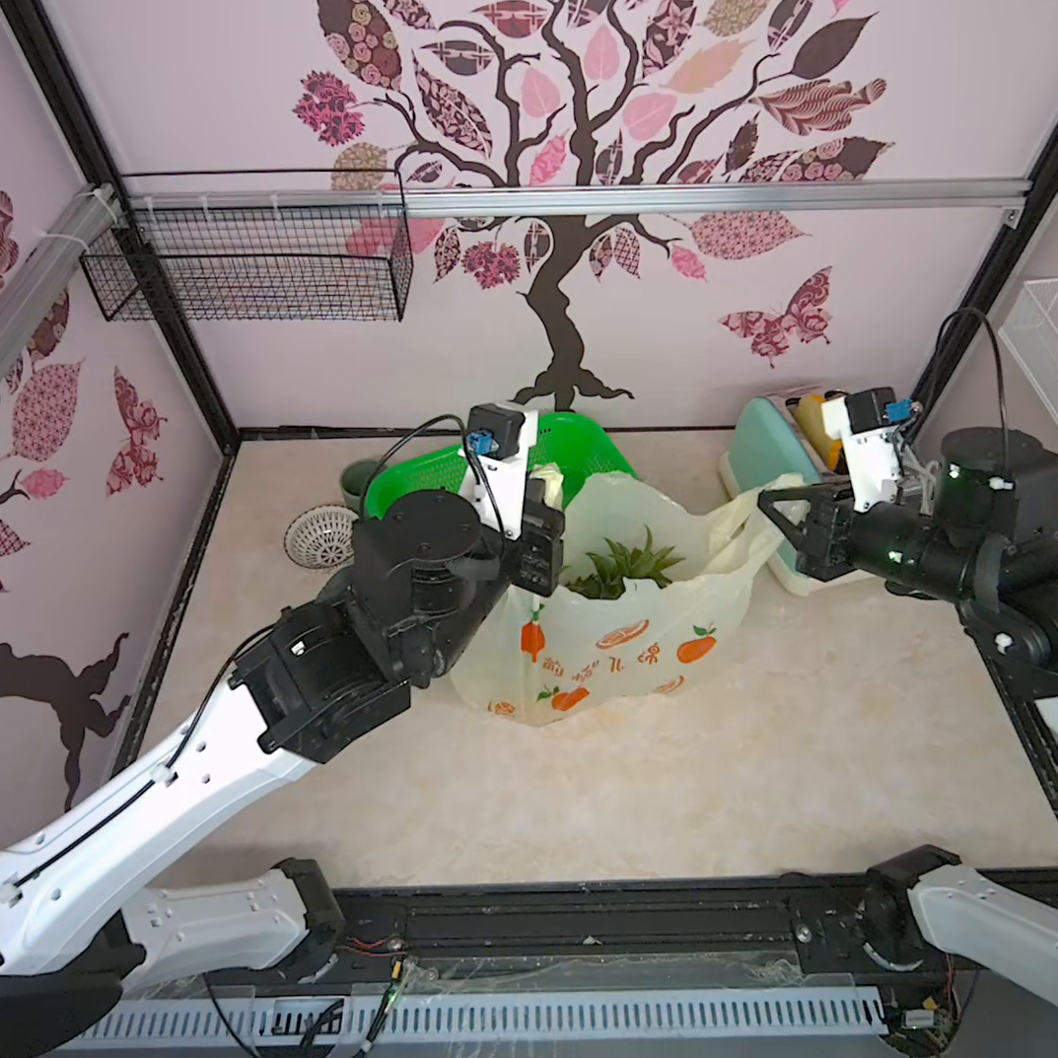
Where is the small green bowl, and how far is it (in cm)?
(358, 477), 107.2 cm
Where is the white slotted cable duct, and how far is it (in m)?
(183, 1026), 0.709 m
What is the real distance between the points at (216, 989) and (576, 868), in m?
0.387
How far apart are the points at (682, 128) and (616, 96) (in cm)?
9.7
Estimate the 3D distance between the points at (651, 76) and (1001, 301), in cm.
60.5
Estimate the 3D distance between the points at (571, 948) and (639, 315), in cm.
84.5
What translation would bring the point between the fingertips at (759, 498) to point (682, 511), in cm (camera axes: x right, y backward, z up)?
-4.5, -11.6, -1.4
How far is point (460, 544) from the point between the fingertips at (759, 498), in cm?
34.6
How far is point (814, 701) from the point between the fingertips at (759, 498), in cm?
42.2
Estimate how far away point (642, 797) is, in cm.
85.7
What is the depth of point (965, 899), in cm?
59.8
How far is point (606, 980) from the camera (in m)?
0.737
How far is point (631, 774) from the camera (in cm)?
87.0
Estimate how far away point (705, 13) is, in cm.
79.8
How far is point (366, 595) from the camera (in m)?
0.426
